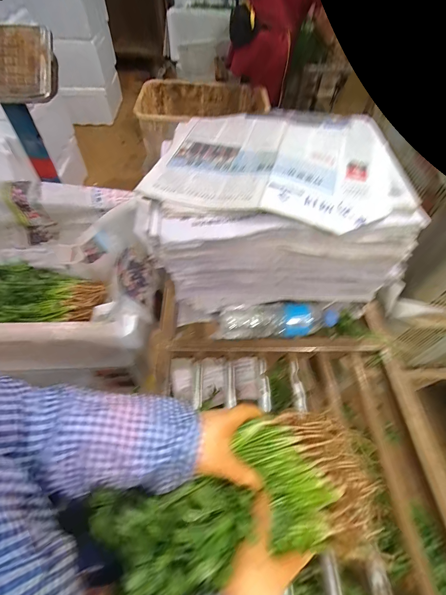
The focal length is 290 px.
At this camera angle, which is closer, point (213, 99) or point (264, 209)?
point (264, 209)

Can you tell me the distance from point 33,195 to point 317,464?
35.93 inches

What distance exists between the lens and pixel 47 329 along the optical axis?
1.876 feet

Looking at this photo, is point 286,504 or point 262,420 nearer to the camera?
point 286,504

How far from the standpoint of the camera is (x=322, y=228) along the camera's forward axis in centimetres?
41.6

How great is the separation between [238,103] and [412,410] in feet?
6.485

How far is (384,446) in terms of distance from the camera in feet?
1.501

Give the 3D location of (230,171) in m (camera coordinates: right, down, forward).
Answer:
(0.012, -0.216, 0.491)

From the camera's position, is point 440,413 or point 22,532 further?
point 440,413

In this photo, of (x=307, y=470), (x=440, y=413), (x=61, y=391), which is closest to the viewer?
(x=61, y=391)

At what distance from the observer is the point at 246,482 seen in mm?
350

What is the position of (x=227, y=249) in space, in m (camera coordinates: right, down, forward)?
(0.007, -0.073, 0.440)

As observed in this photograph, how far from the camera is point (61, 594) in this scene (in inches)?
8.67

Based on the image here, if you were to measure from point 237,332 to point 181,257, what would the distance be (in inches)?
7.54

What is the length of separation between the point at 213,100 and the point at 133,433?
2.082 metres

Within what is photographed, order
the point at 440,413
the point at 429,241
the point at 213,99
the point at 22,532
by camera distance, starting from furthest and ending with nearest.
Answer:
the point at 213,99 > the point at 440,413 > the point at 429,241 > the point at 22,532

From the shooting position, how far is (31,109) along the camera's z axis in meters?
1.455

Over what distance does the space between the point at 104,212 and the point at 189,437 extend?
711mm

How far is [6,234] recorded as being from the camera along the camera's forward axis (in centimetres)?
85.0

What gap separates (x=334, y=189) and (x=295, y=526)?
0.477 metres

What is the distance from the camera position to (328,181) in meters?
0.476

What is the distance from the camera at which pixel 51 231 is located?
0.865 m

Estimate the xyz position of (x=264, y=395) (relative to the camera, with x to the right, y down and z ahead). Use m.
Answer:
(0.073, 0.173, 0.507)
